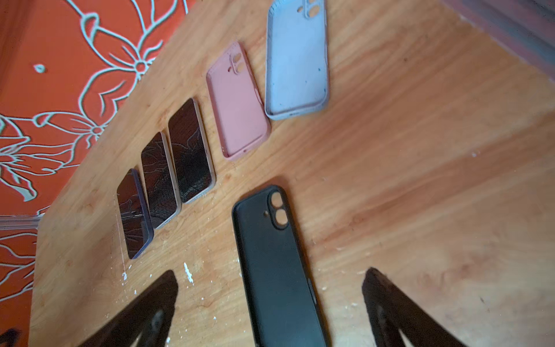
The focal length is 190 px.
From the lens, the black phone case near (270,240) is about 0.206 m away.
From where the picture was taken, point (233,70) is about 0.273 m away.
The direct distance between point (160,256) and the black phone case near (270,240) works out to 0.205 m.
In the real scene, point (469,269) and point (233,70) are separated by 0.302 m, point to point.
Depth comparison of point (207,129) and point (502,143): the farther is point (207,129).
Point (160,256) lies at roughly 0.303 m from the camera.
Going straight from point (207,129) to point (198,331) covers 0.249 m.
